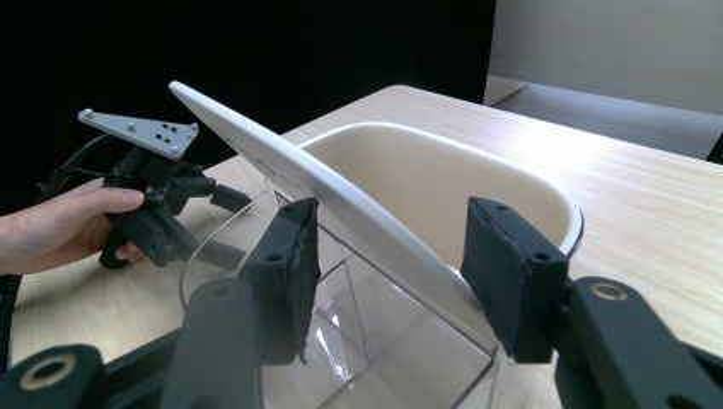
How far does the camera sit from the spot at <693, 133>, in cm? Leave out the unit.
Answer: 122.6
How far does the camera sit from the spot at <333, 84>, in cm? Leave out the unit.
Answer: 108.8
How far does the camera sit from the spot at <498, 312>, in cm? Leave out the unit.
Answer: 8.5
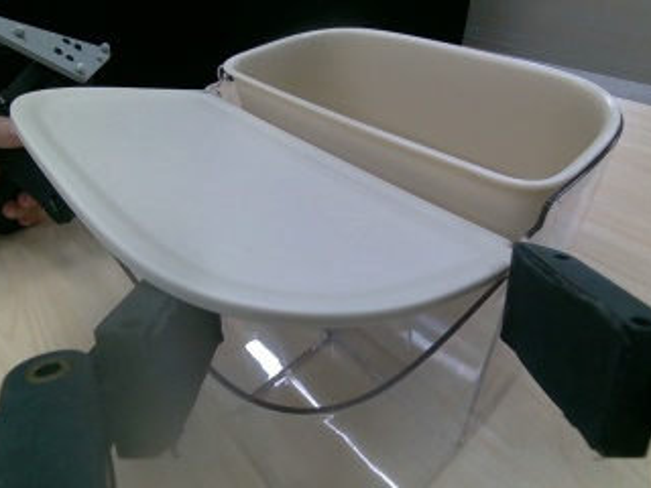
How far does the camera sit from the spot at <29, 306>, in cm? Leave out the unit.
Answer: 29.5
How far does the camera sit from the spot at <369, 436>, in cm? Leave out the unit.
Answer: 20.7
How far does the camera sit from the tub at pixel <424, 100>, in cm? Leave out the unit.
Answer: 20.8
